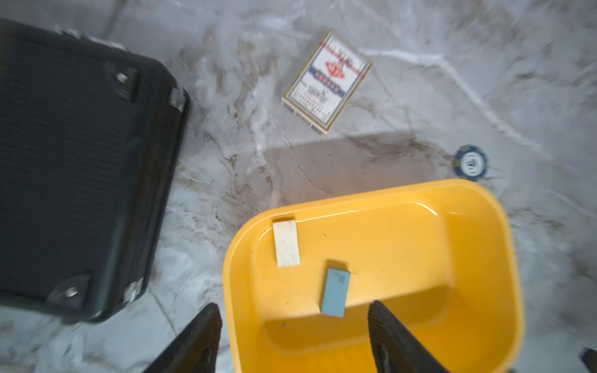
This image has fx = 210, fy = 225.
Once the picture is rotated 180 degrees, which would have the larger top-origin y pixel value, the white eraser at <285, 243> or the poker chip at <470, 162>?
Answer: the poker chip
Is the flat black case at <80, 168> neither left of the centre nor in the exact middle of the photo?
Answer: no
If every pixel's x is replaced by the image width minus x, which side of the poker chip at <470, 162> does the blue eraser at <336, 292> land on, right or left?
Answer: right
